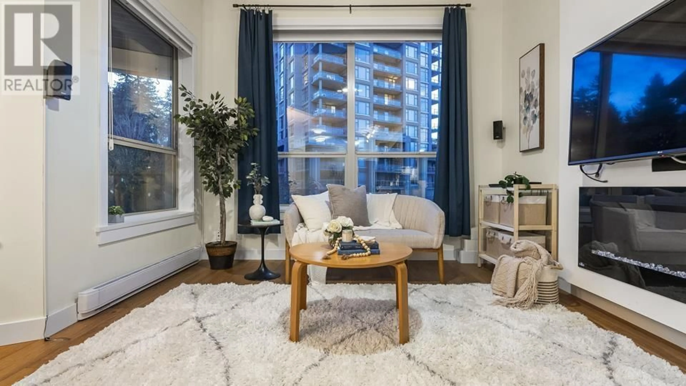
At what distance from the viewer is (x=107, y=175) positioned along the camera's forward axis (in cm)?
218

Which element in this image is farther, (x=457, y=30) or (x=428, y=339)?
(x=457, y=30)

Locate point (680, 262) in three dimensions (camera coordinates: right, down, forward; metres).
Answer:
(1.67, 0.34, 1.53)

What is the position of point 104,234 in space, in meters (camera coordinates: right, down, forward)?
(-1.64, 0.29, 2.12)

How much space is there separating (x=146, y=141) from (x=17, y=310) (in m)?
1.64

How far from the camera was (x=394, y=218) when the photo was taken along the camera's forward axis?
3186mm

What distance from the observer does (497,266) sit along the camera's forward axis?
238cm

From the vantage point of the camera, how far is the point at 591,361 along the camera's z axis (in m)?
1.43

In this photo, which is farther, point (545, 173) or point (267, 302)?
point (545, 173)

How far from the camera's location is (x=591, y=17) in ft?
6.98

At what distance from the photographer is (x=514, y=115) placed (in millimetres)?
3262

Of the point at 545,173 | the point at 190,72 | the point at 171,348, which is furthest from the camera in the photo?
the point at 190,72

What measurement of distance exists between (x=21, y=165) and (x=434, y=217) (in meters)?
2.72

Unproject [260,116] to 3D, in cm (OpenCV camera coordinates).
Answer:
(-90, -83, 338)

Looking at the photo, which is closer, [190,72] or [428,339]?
[428,339]

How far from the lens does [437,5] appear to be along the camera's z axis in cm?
346

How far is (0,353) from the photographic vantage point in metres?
1.52

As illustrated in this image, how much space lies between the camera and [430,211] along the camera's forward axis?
109 inches

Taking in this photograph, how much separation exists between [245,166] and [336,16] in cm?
200

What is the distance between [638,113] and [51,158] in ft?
10.9

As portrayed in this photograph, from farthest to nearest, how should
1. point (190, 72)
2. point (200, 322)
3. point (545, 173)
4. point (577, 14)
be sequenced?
point (190, 72)
point (545, 173)
point (577, 14)
point (200, 322)

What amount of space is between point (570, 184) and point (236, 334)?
8.29 feet

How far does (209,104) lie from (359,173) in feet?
6.18
